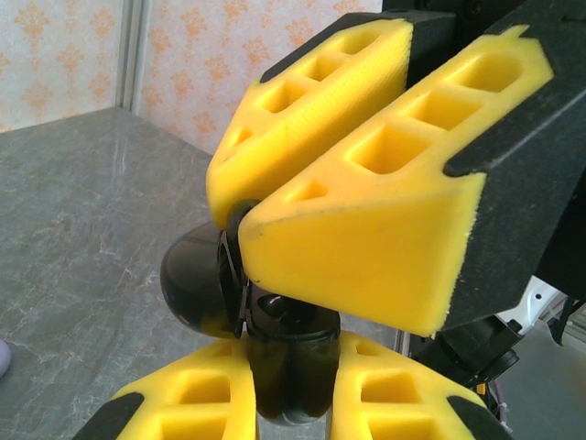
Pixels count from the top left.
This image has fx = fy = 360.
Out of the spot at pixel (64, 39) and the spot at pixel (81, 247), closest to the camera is the spot at pixel (81, 247).
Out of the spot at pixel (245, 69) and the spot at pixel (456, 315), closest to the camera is the spot at pixel (456, 315).
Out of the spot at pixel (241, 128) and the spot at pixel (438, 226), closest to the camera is the spot at pixel (438, 226).
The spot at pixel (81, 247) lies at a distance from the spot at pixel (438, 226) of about 0.498 m.
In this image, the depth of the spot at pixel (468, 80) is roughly 0.068 m.
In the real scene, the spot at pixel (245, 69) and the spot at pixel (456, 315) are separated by 0.731 m, point to point.
